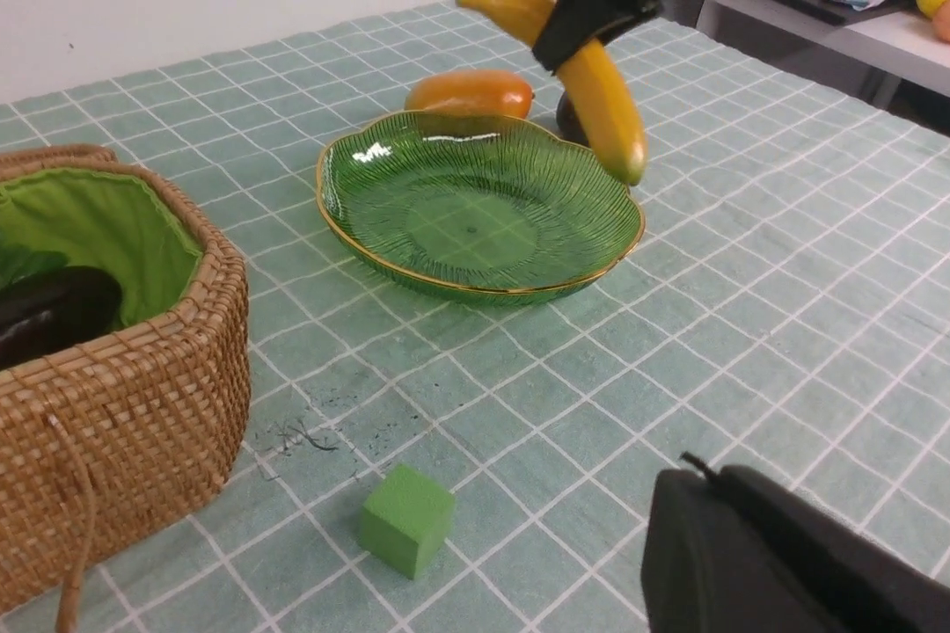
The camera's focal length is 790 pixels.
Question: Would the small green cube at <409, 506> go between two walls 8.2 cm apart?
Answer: yes

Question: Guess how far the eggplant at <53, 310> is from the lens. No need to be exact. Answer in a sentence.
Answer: The camera is 41 cm from the eggplant at <53, 310>.

